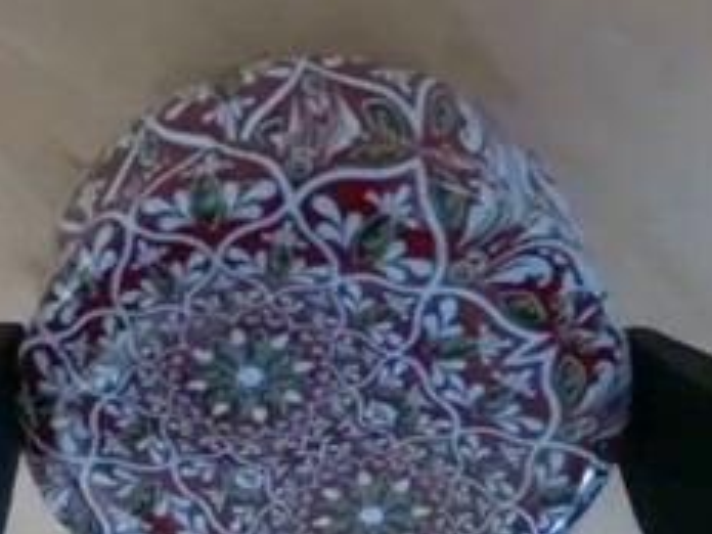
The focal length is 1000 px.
farther item, the patterned round dish @ (323, 345) vs point (369, 23) ... point (369, 23)
point (682, 382) depth ... 9.6cm
camera-to-point (569, 360) distance ... 9.7cm
closer one (point (673, 78), point (535, 372)) ... point (535, 372)
the patterned round dish @ (323, 345)–point (569, 360) distance ... 2.3cm
distance from camera to point (90, 179) ... 10.0cm
depth of point (161, 477) ... 9.8cm
distance between point (161, 477) and point (369, 23) ... 5.6cm
